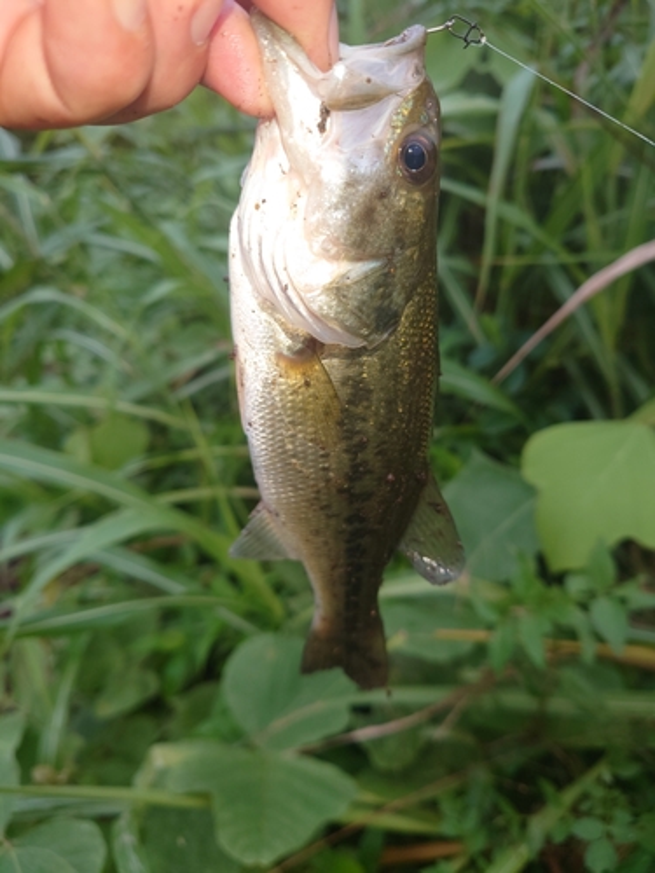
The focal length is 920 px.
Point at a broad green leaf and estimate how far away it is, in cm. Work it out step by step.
Position in the image: (283, 694)
Endpoints: (227, 662), (344, 727)
Size in pixels = sqrt((344 - 227)**2 + (727 - 662)**2) = 134 px
Physical size ~ 7.5 cm
Depth = focal length * physical size / size in pixels = 920 * 7.5 / 134 = 51.5 cm
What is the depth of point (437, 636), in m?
0.520
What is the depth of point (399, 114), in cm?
36.2
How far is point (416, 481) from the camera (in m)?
0.407
